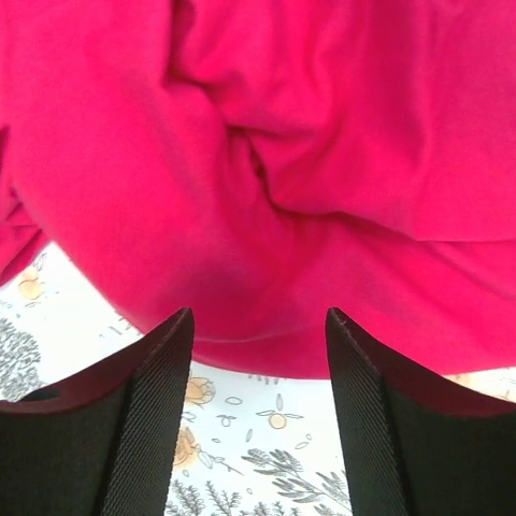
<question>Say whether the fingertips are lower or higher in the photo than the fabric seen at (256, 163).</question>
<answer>Lower.</answer>
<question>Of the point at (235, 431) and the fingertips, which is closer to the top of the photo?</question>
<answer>The fingertips.</answer>
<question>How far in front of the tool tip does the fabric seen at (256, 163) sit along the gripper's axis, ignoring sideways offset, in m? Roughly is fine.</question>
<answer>0.06 m.</answer>
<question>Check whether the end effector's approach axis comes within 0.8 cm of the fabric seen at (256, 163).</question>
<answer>No.</answer>
